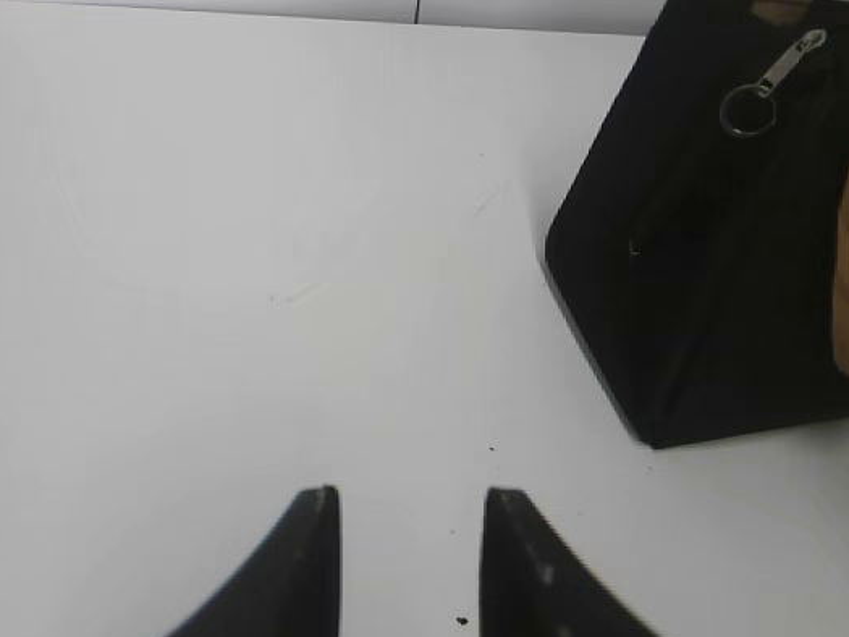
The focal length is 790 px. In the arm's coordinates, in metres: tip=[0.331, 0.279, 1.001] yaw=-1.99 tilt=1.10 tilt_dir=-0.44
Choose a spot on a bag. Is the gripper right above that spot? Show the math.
Bag: at (736, 280)
Where the gripper would land: below the image
Error right in the image ~ 0.134 m
Error up in the image ~ 0.169 m
Image right, in the arm's axes = (cos(yaw), sin(yaw)) = (cos(-1.99), sin(-1.99)) = (-0.407, -0.913)
Image up, in the arm's axes = (-sin(yaw), cos(yaw)) = (0.913, -0.407)
Move = error right * image right + error up * image up = 0.134 * (-0.407, -0.913) + 0.169 * (0.913, -0.407) = (0.100, -0.191) m
Target = tip + move = (0.331, 0.279) + (0.100, -0.191) = (0.431, 0.088) m
Length of the move = sqrt(0.100**2 + (-0.191)**2) = 0.216 m
Lined up (within 0.02 m)? 0.216 >= 0.02, so no
